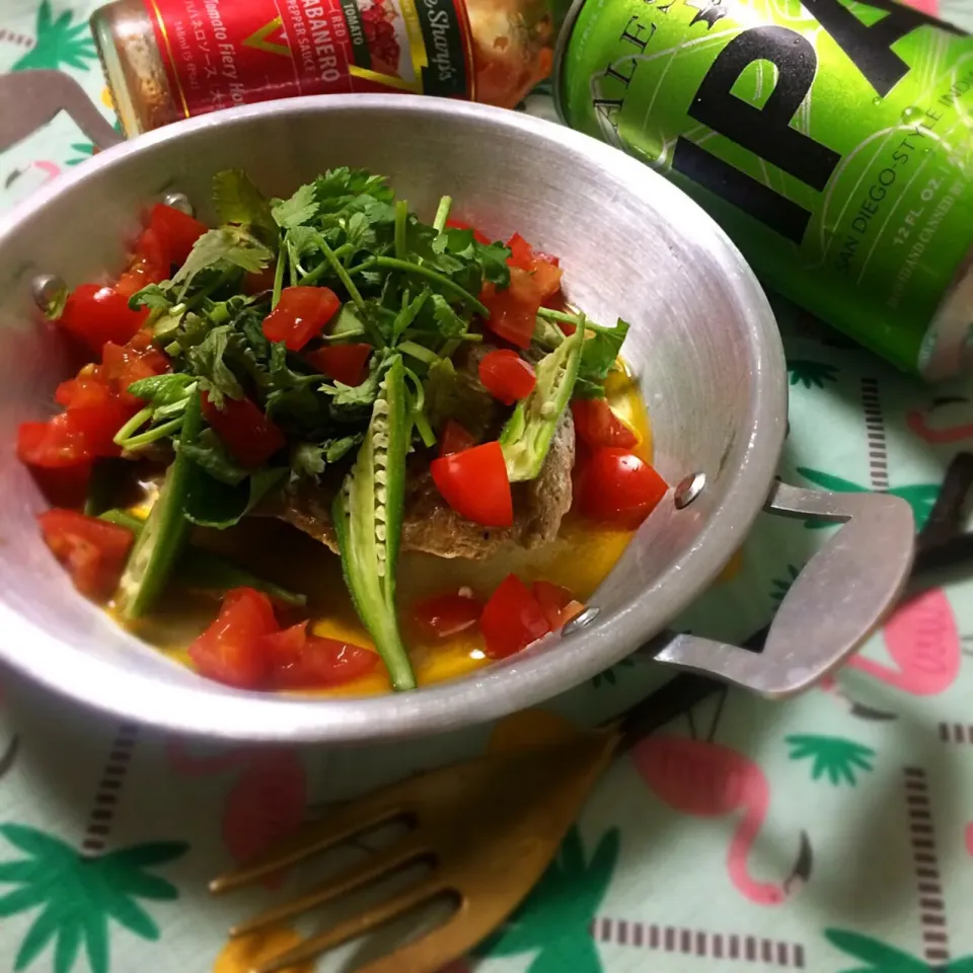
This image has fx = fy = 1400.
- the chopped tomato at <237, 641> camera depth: 30 centimetres.
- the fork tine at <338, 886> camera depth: 27 centimetres.
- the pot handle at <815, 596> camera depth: 26 centimetres.
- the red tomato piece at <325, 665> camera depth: 30 centimetres.
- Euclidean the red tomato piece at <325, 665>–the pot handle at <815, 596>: 11 centimetres.
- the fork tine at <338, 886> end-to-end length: 4 centimetres.
